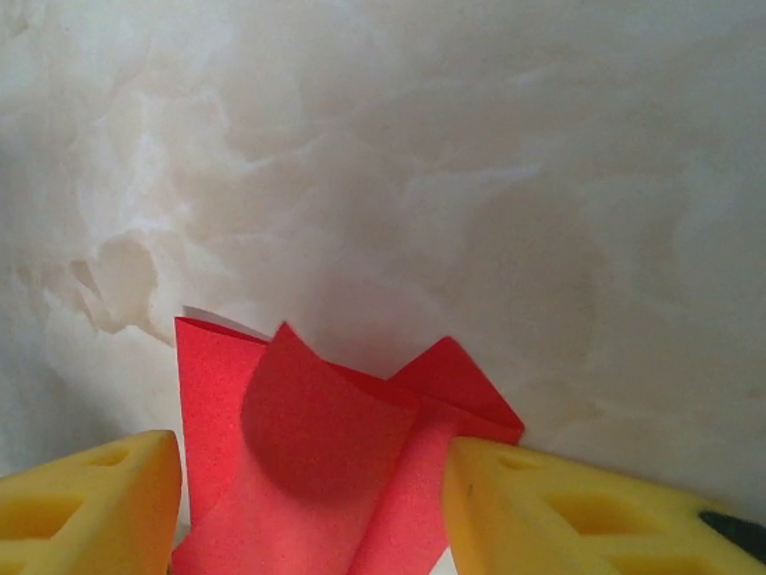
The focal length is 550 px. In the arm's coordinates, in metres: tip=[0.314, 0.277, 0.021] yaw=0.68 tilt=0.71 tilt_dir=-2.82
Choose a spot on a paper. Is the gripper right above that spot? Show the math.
Paper: at (314, 458)
Spot straight below the gripper: (351, 437)
Error right in the image ≈ -0.008 m
Error up in the image ≈ -0.007 m
Image right, in the arm's axes = (cos(yaw), sin(yaw)) = (cos(0.68), sin(0.68)) = (0.778, 0.629)
Image up, in the arm's axes = (-sin(yaw), cos(yaw)) = (-0.629, 0.778)
Move = error right × image right + error up × image up = -0.008 × (0.778, 0.629) + (-0.007) × (-0.629, 0.778) = (-0.002, -0.010) m
Goal = tip + move = (0.314, 0.277) + (-0.002, -0.010) = (0.312, 0.267) m
Distance to move = √((-0.002)² + (-0.010)²) = 0.010 m
Lined up (within 0.02 m)? 0.010 < 0.02, so yes
